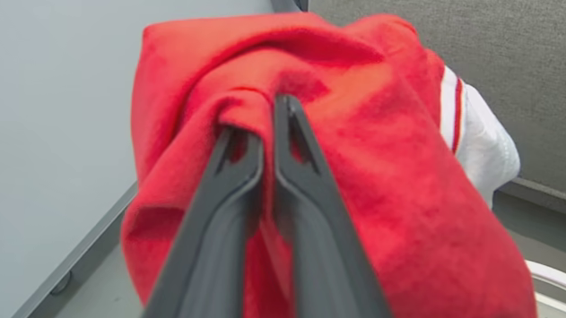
Work out how far the spot at 264,26 is from the camera's viewpoint. Reply in plain English. I'd say 0.120 m.
Work out how far the spot at 253,76 is from the camera's viewpoint. Reply in plain English. I'd say 0.109 m.
Work out how far the spot at 5,84 is from the camera's viewpoint. Reply in plain English. I'd say 0.452 m.
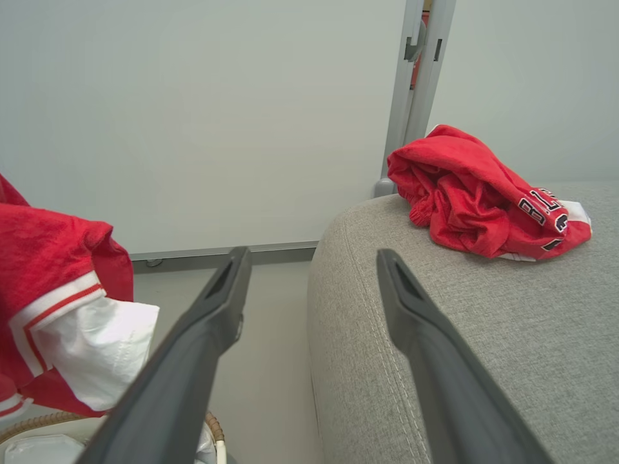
Work out how far the white liner cloth at 96,348 is from the camera's viewpoint. Reply in plain English. I'd say 0.192 m.
Work out how far the spot at 585,363 is from the camera's viewpoint. Reply in plain English. I'd say 0.199 m.
Work out how far the spot at 388,376 is from the camera's viewpoint. Reply in plain English. I'd say 0.233 m.
